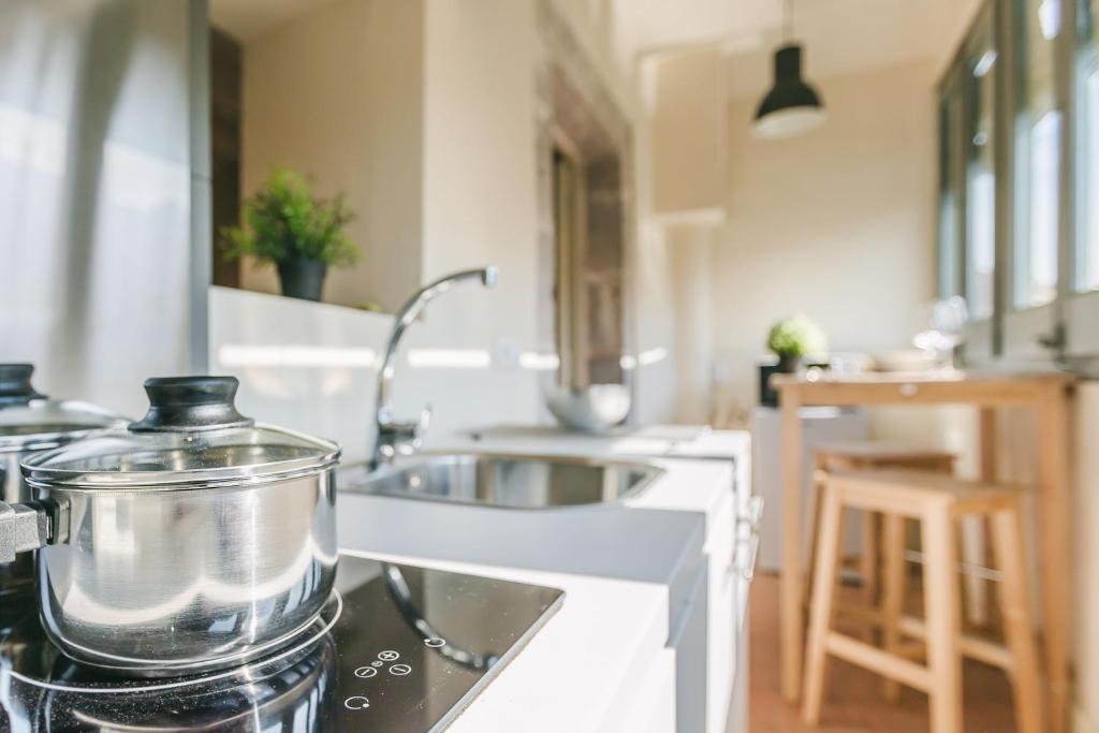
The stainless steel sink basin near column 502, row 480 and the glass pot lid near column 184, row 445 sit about 58.3cm from each other.
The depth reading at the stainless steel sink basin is 97.1cm.
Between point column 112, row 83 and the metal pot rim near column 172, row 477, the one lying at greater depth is point column 112, row 83.
